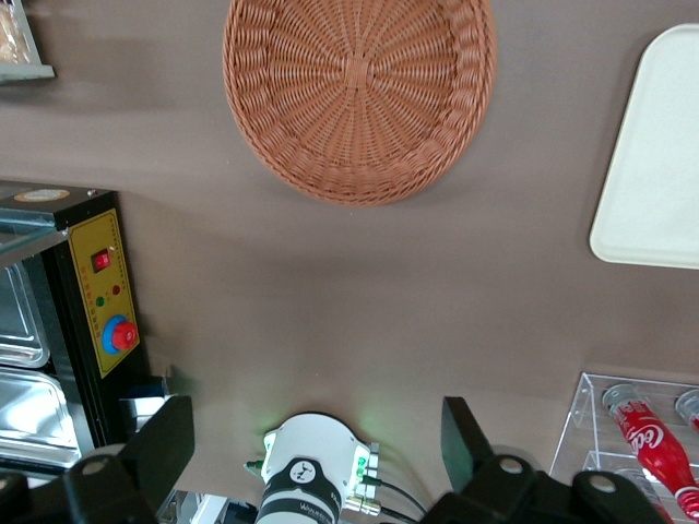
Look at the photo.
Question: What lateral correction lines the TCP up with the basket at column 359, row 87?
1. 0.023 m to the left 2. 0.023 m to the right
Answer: 2.

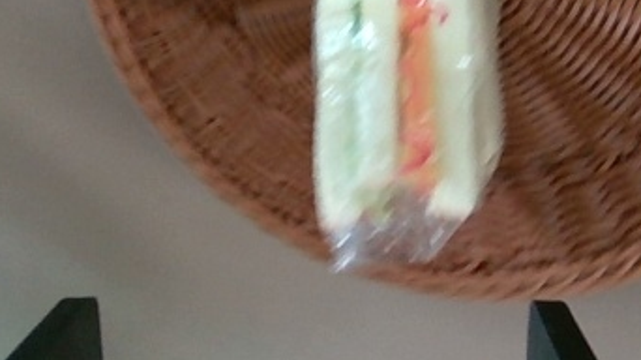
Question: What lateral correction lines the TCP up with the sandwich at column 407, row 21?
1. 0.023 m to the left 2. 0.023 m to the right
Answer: 2.

